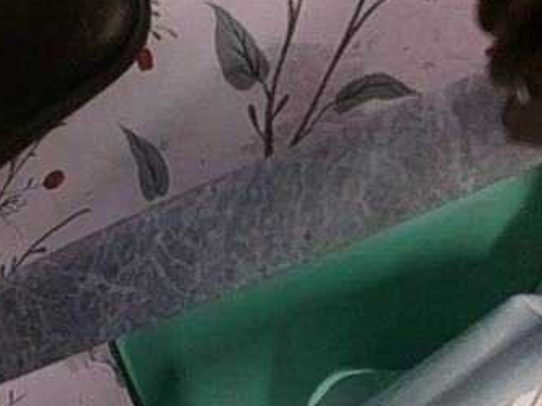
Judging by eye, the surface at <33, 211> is 17.4 cm from the camera.
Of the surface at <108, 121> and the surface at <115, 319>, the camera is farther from the surface at <108, 121>.
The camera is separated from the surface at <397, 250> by 15.6 cm.
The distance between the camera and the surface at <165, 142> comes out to 17.0 cm.
